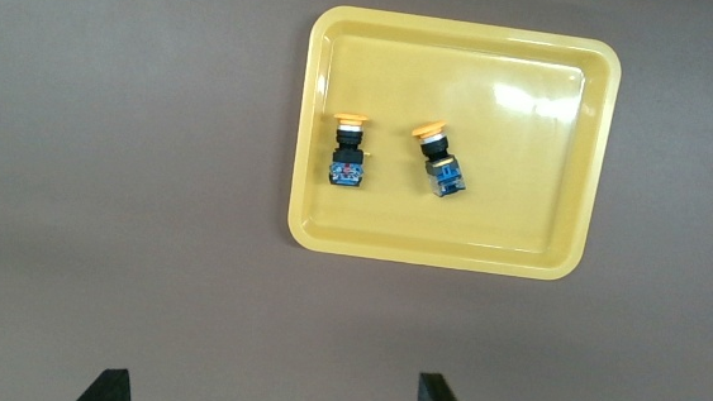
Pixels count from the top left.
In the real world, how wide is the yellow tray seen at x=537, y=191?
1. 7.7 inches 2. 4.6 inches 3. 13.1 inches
3
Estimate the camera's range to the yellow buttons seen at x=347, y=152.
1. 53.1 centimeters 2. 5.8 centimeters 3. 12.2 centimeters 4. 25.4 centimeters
1
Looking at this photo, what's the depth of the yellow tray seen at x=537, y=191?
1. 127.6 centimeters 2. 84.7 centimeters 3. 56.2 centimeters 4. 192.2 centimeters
3
